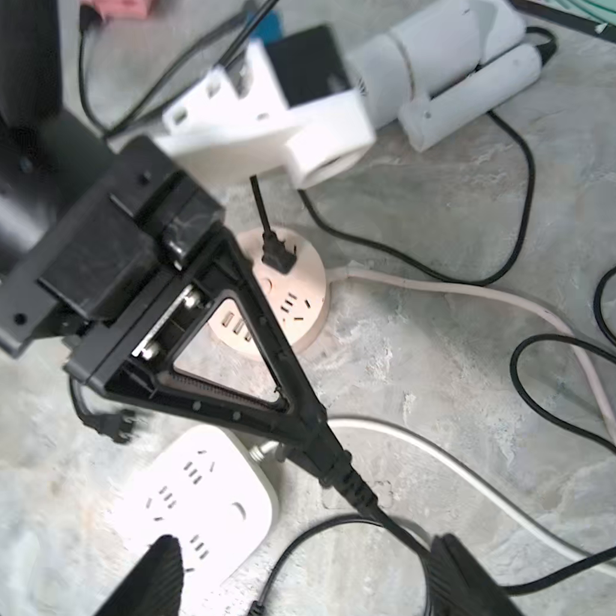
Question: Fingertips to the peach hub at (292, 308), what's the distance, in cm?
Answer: 24.6

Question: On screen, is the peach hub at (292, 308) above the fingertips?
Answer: yes

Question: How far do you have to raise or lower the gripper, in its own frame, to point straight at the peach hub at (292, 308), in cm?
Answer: 4.7 down

